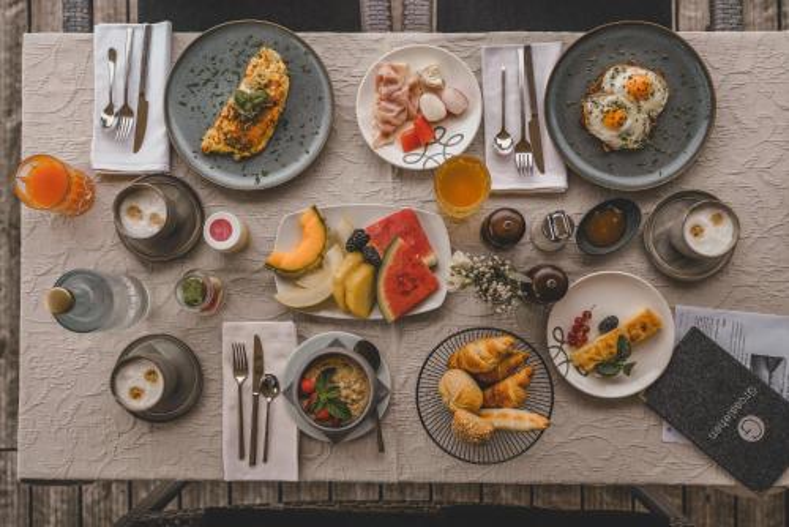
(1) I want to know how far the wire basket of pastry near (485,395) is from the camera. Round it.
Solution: 59 in or so.
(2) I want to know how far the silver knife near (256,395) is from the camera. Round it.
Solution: 60 in or so.
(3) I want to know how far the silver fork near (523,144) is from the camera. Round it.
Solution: 61 in or so.
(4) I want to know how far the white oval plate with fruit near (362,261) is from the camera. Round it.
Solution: 59 in or so.
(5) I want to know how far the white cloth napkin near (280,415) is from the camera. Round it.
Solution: 60 in or so.
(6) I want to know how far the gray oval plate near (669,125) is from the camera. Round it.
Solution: 61 in or so.
